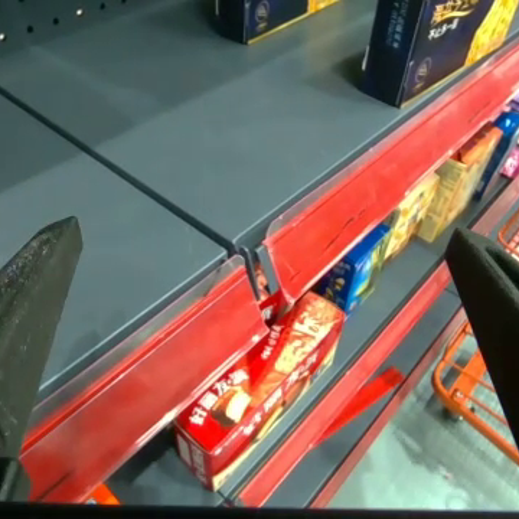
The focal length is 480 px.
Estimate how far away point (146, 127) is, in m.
0.312
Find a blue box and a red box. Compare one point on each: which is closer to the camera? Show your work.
Blue box: at (346, 286), depth ≈ 66.3 cm
Red box: at (231, 417), depth ≈ 50.6 cm
Comparison: 50.6 < 66.3
Closer to the camera: red box
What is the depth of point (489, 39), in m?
0.382
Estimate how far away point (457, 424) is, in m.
1.113
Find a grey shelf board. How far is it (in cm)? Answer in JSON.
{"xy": [228, 121], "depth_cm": 31.9}
